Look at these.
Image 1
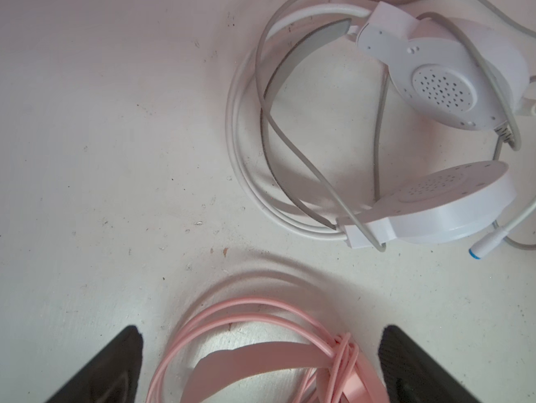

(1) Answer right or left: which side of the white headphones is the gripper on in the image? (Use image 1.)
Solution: Left.
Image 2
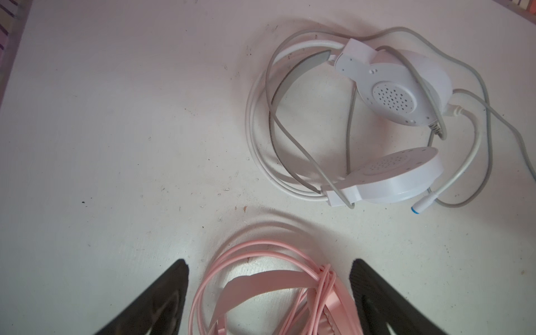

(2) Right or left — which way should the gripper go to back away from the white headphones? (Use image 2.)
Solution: Left.
